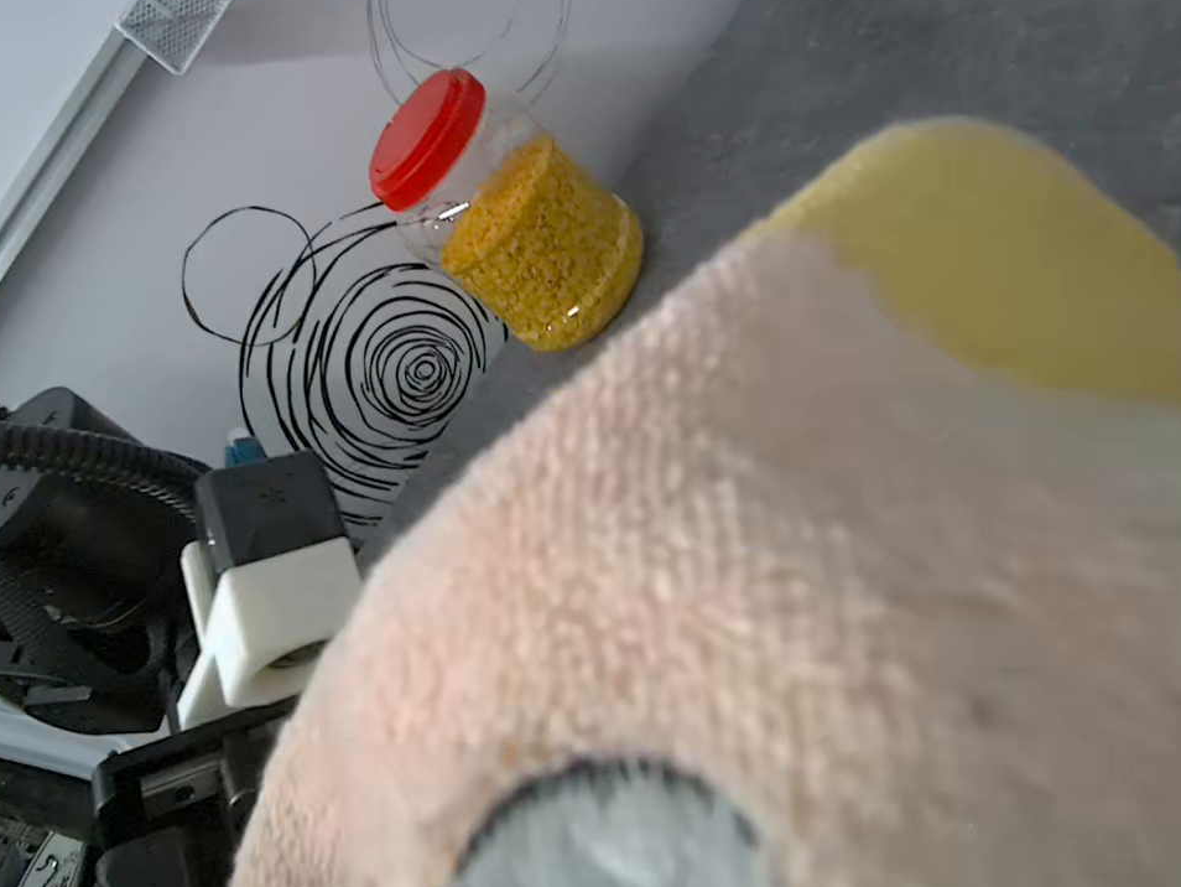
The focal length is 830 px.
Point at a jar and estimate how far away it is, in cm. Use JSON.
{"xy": [506, 214], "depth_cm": 60.5}
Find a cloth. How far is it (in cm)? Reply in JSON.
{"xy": [763, 628], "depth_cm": 5.4}
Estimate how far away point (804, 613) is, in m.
0.05
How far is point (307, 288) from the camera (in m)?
0.77
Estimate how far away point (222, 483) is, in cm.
19.5
